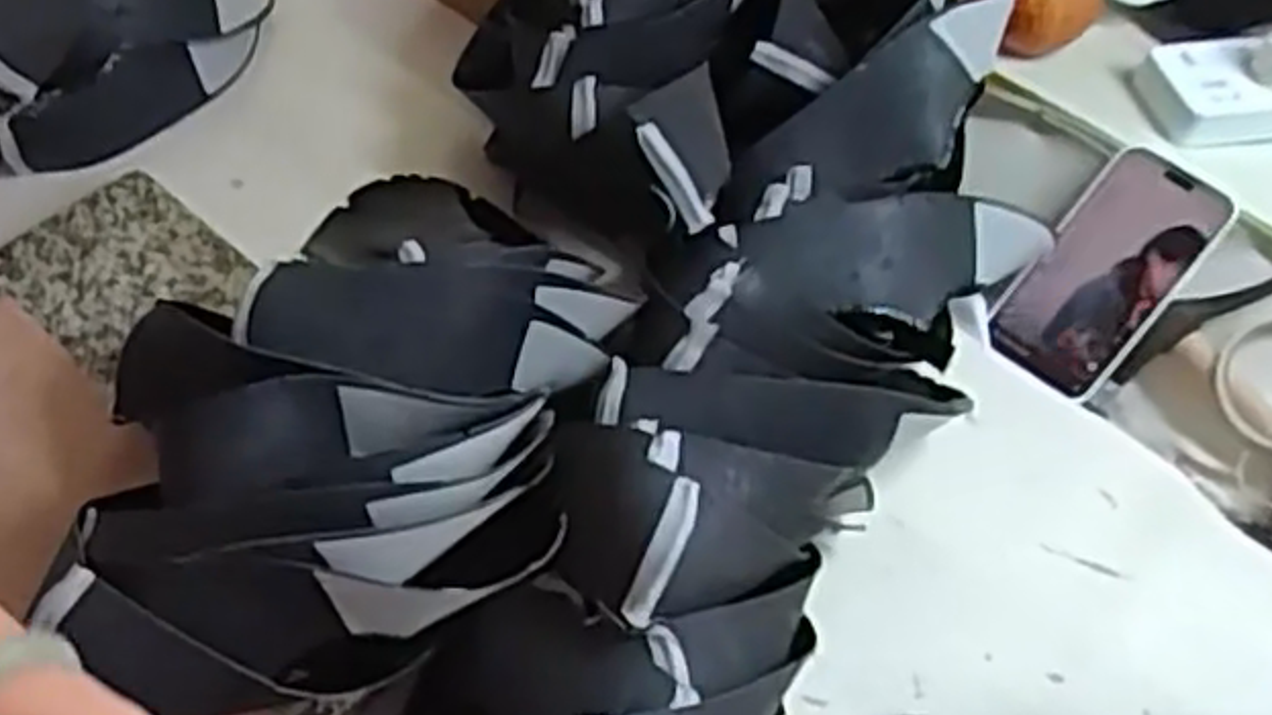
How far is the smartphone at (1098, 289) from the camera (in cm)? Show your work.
Edges: (1188, 173), (1030, 372)
Physical size parallel to the image plane ≈ 16.6 cm
Apparent size = sqrt((1188 - 1030)^2 + (372 - 173)^2) = 254 px
Focal length ≈ 1280 px
Distance = focal length * physical size / apparent size = 1280 * 16.6 / 254 = 83.7 cm
